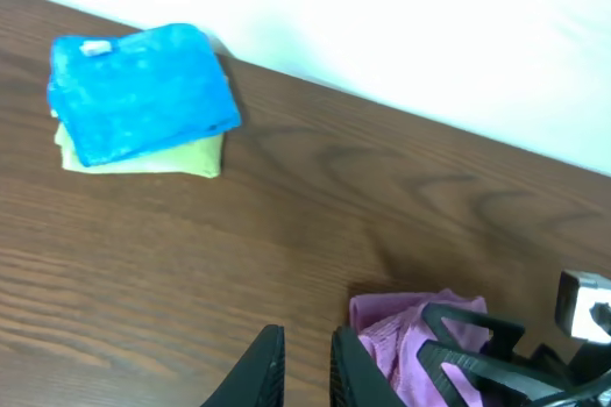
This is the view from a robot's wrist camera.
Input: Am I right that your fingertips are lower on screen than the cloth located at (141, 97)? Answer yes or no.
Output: Yes
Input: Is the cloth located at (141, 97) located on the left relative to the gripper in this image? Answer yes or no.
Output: Yes
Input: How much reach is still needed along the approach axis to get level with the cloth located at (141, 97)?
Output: 0.288 m
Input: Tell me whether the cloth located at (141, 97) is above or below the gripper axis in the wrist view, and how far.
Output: 0.013 m up
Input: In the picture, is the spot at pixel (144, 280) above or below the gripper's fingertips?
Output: Above
